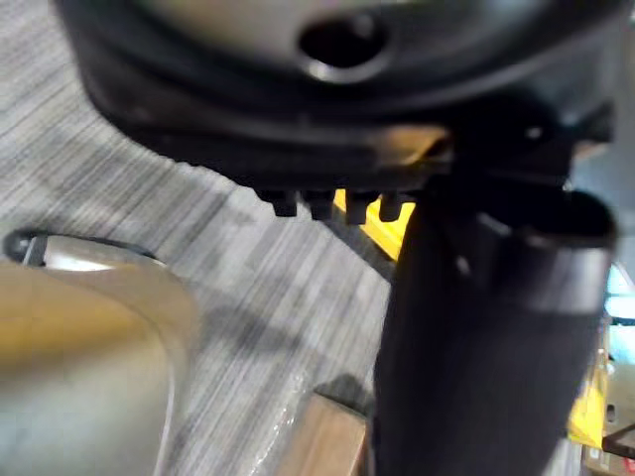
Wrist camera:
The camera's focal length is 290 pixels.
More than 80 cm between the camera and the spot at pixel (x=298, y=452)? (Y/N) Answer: N
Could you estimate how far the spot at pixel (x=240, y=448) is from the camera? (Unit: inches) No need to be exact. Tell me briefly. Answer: The spot at pixel (x=240, y=448) lies at roughly 24 in from the camera.
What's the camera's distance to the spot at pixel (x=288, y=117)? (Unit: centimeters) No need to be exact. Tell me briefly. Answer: The z-distance from the camera to the spot at pixel (x=288, y=117) is 5 cm.
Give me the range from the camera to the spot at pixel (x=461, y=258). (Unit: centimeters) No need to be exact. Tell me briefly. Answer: The spot at pixel (x=461, y=258) appears at a camera distance of 5 cm.
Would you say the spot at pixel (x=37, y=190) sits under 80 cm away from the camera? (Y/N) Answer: Y
